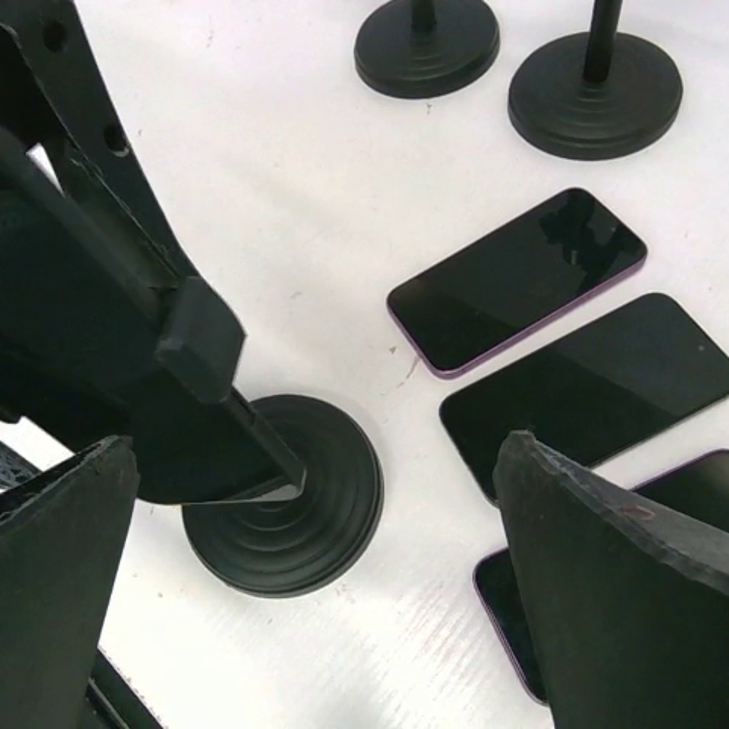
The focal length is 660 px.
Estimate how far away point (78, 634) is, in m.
0.11
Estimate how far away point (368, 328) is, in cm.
40.6
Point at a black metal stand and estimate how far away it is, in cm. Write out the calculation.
Location: (594, 107)
Endpoints: (537, 146), (654, 44)
Span in the image = √((654 - 537)² + (146 - 44)²) = 155 px
Physical span ≈ 11.1 cm
Distance = focal length · physical span / span in the image = 660 · 11.1 / 155 = 47.3 cm
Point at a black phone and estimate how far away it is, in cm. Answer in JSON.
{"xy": [714, 489], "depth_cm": 31.4}
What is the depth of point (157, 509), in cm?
37.8
